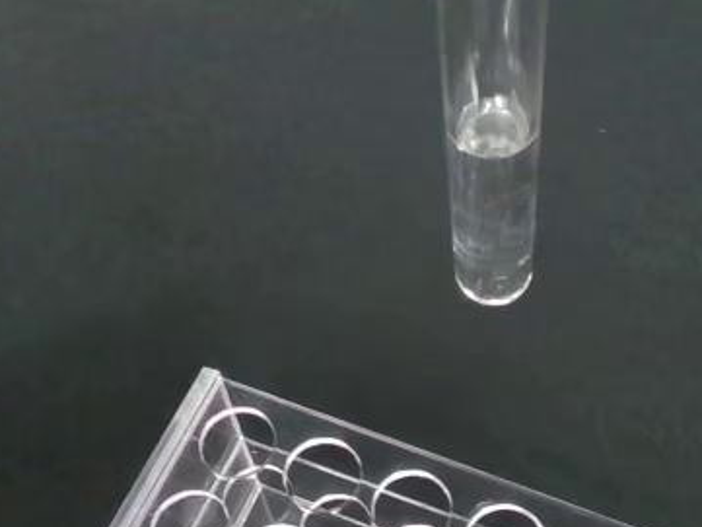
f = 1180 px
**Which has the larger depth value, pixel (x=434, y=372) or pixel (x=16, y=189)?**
pixel (x=16, y=189)

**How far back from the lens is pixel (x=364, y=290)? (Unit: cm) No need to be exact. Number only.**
41

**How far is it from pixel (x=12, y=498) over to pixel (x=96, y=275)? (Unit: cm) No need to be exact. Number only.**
9

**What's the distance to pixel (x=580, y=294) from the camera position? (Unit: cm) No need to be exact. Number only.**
41

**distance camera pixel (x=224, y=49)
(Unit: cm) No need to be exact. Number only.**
49

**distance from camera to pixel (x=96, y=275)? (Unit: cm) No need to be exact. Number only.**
43

